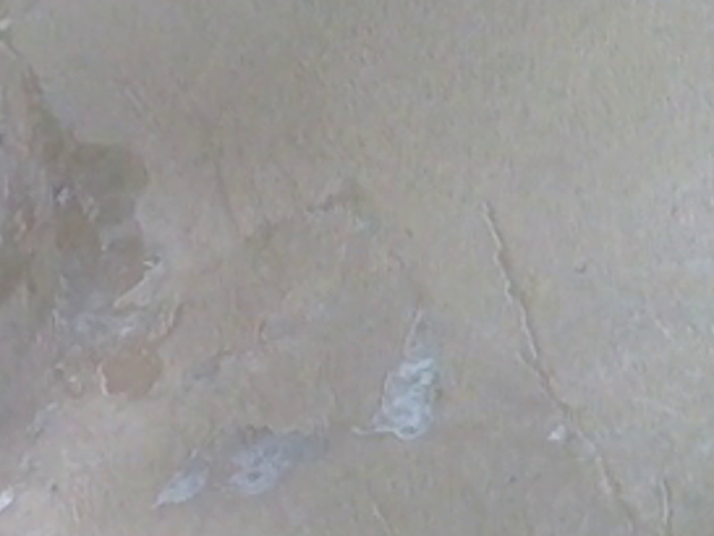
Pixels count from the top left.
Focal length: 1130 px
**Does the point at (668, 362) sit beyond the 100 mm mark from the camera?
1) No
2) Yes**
2

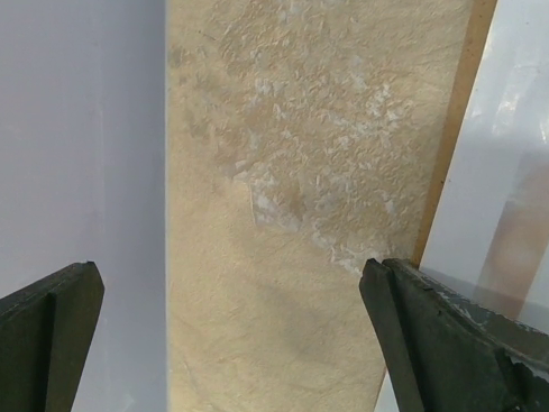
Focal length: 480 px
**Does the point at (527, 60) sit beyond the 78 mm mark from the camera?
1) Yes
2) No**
1

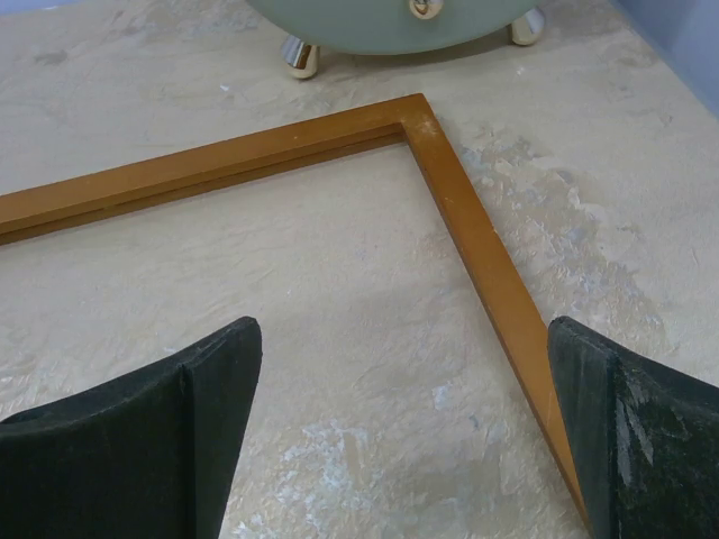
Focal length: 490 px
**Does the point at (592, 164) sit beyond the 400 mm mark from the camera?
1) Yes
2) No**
2

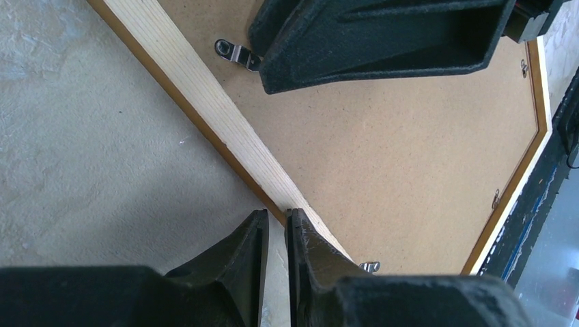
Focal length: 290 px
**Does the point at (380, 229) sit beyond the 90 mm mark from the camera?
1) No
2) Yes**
2

